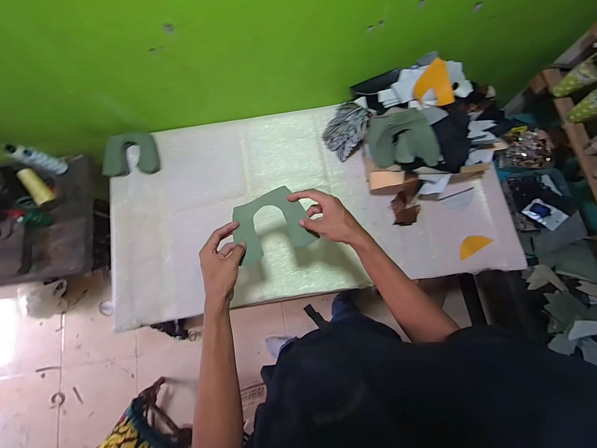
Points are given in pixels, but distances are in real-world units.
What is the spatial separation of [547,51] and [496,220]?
0.574 meters

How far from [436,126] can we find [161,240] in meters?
0.869

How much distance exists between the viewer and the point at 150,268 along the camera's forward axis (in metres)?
0.809

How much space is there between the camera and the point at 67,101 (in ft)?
2.357

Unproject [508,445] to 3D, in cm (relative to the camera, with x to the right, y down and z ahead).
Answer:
(17.6, 18.6, 22.4)

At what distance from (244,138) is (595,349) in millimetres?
1234

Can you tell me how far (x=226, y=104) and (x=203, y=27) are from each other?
0.251 m

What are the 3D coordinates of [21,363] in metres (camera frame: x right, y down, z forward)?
(-1.477, 0.746, 1.425)

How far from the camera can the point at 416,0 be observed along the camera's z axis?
0.595 m

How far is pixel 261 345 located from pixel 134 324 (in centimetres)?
79.7

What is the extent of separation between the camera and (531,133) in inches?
36.37

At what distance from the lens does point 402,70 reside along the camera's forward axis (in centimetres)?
72.2

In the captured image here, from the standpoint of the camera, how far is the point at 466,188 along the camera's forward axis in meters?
0.824

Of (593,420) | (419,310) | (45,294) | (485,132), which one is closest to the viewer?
(593,420)

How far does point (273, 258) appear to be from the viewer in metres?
0.787

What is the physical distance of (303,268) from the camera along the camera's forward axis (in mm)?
799

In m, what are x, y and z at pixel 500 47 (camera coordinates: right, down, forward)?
(0.649, -0.568, 0.859)

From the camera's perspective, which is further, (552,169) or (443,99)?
(552,169)

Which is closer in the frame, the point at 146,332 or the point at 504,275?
the point at 504,275

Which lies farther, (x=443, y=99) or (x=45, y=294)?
(x=45, y=294)

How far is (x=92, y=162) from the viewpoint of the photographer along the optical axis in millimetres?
894

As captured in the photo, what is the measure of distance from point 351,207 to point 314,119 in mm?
328

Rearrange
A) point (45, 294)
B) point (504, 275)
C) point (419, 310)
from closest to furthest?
point (419, 310) < point (504, 275) < point (45, 294)
